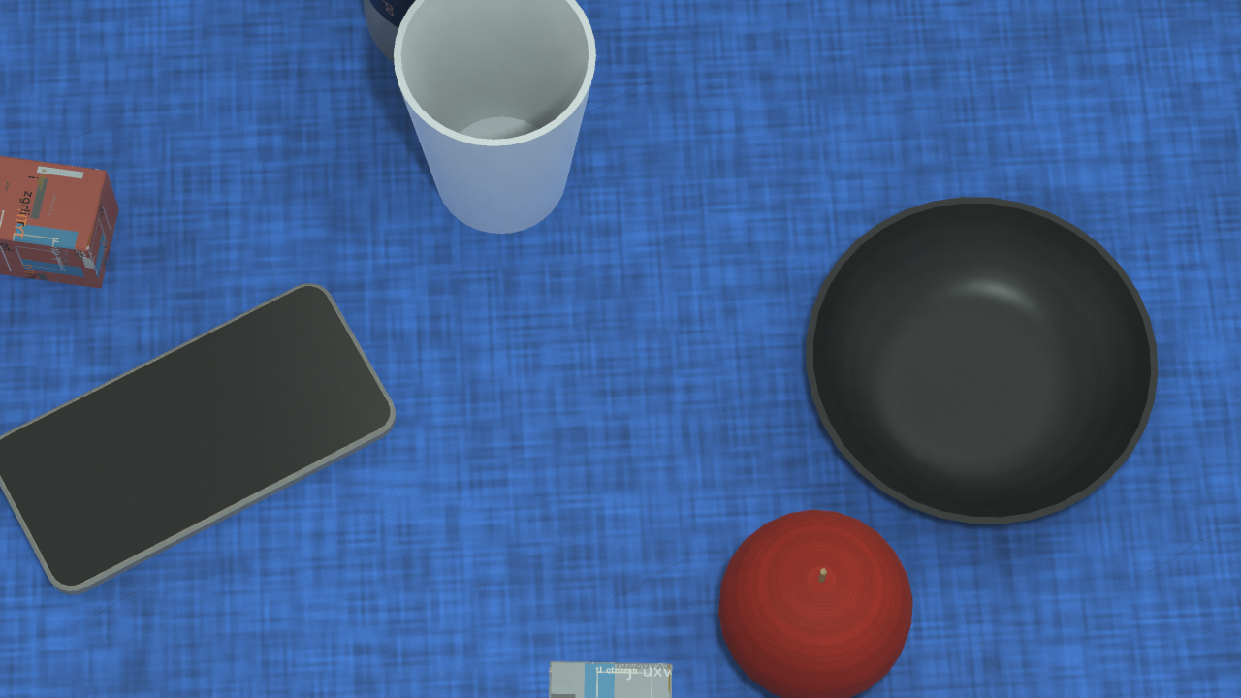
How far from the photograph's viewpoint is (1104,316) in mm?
1372

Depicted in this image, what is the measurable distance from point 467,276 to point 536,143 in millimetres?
112

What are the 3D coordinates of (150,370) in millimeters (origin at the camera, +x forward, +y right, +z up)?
(1369, -200, -9)

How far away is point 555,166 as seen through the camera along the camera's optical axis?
1346 millimetres

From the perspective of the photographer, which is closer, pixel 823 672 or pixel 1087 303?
pixel 823 672

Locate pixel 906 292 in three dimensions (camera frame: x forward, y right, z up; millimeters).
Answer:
(1386, 123, 24)

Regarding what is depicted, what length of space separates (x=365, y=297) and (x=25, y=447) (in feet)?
0.520

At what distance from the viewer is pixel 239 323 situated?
4.519 ft

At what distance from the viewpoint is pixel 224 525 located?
1.352 metres

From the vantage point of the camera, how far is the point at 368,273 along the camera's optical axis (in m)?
1.396

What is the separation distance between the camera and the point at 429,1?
4.332 ft

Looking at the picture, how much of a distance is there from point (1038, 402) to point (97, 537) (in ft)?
1.318

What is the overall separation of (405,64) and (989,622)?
335mm

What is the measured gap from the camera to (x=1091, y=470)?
1.341 metres

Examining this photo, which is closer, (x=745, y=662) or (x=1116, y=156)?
(x=745, y=662)

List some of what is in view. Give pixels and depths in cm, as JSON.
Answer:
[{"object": "bowl", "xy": [981, 360], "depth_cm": 138.0}]

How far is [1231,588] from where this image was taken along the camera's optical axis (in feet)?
4.419
